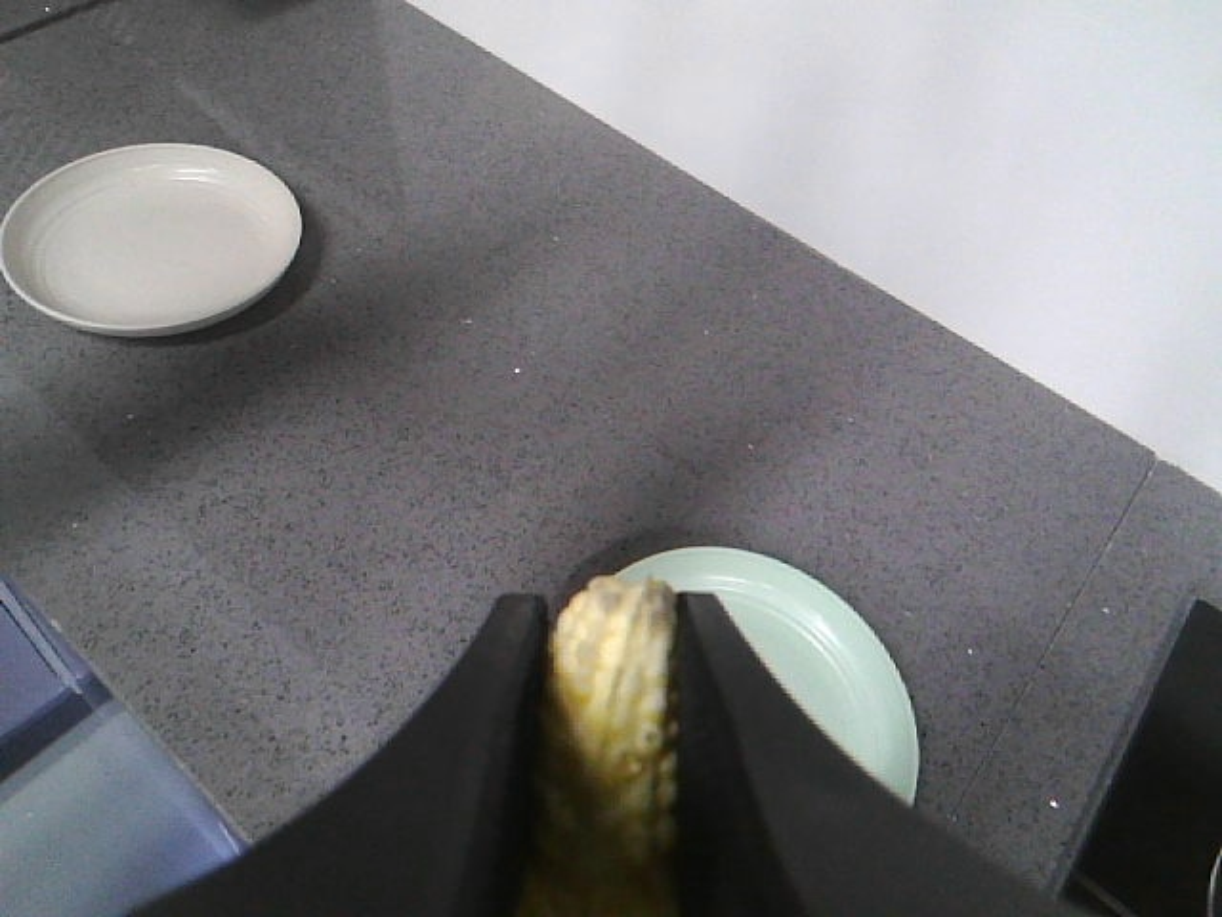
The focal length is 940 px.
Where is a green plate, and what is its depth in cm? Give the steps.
Location: (812, 640)
Endpoints: (681, 548), (916, 734)
Span in pixels = √((916 − 681)² + (734 − 548)²) = 300 px
True span ≈ 15.9 cm
Depth = focal length × true span ÷ span in pixels = 940 × 15.9 ÷ 300 = 49.8 cm
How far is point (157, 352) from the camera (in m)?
0.62
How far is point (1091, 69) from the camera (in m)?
0.58
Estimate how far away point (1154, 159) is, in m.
0.58
